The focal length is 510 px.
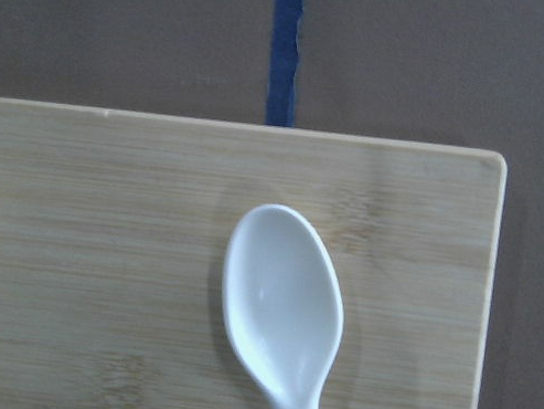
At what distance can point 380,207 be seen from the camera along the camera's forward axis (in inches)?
5.94

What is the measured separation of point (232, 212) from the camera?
0.153 metres

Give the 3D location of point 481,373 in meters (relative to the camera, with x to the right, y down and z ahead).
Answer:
(0.067, 0.054, 0.164)

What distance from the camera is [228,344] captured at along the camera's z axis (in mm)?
153

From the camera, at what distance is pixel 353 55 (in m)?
0.166

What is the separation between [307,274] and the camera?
0.146 m

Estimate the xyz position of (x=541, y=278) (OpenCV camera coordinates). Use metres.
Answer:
(0.086, 0.023, 0.164)

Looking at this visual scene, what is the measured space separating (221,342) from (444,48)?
4.55 inches

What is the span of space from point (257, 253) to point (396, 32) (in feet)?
0.276

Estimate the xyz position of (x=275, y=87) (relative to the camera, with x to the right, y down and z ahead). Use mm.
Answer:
(1, -38, 167)

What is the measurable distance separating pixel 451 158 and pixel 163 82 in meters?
0.094

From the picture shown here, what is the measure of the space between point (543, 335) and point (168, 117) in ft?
0.447

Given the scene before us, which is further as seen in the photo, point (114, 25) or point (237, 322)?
point (114, 25)

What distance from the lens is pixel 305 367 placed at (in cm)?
14.4

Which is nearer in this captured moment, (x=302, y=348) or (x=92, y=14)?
(x=302, y=348)

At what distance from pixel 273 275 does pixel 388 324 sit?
0.038 m

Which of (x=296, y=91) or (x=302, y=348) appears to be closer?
(x=302, y=348)

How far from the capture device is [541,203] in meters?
0.164

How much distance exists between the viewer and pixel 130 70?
0.169m

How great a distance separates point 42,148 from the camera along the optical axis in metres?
0.155

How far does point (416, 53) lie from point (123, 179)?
10.0cm
